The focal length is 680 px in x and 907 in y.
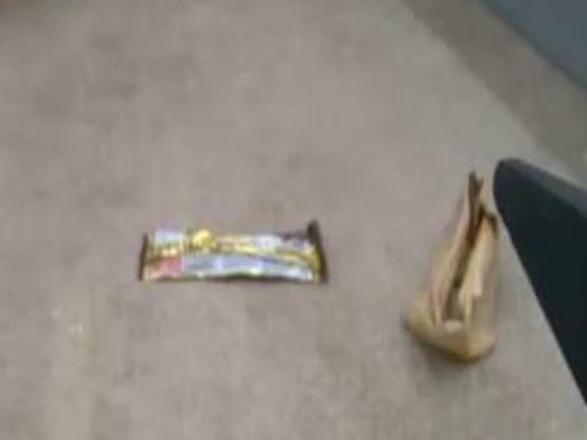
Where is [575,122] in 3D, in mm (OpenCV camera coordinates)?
(373, -101, 1014)

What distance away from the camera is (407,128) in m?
0.996

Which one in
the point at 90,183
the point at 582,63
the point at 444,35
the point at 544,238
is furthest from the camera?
the point at 444,35

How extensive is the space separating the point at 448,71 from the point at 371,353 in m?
0.557

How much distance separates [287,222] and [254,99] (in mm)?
278

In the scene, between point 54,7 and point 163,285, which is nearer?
point 163,285

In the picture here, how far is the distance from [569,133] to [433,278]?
384 mm

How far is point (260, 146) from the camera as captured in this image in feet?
3.143

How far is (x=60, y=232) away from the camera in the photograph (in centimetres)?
79.6

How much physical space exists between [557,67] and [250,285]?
0.636 m

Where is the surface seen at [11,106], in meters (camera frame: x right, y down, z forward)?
(-0.453, -0.137, 1.036)

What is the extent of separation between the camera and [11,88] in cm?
108.7

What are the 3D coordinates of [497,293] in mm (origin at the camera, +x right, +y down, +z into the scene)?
(200, 54, 747)

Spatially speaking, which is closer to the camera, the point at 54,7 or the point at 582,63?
the point at 582,63

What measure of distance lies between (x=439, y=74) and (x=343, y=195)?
1.097ft

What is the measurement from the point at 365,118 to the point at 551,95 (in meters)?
0.275

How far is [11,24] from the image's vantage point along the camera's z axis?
51.39 inches

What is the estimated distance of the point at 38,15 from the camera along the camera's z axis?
133.0 cm

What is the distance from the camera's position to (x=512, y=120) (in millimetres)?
1019

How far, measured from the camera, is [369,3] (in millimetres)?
1357

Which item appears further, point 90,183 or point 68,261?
point 90,183

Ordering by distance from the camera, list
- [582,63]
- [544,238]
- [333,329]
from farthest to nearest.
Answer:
[582,63] > [333,329] > [544,238]

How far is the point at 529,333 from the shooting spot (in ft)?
2.321
